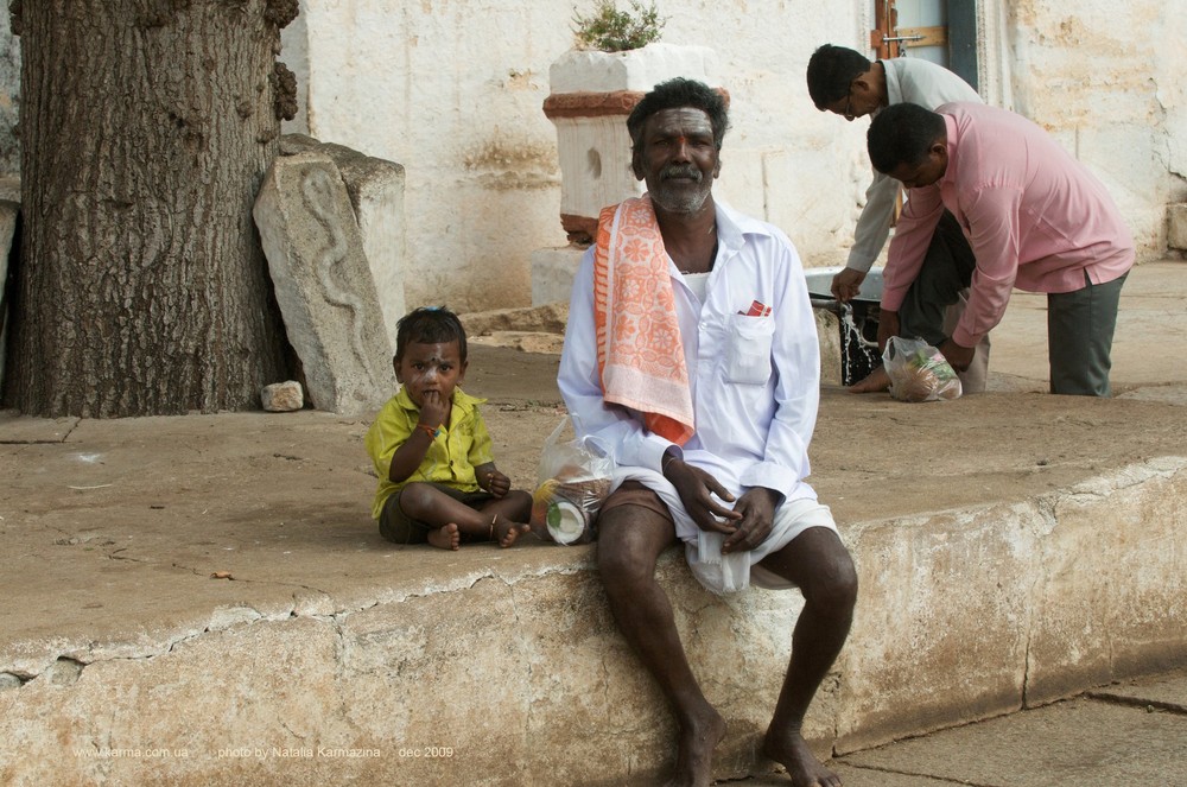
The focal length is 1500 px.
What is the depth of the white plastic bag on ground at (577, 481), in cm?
319.5
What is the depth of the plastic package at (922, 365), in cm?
532.0
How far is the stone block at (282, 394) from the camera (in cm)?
527.0
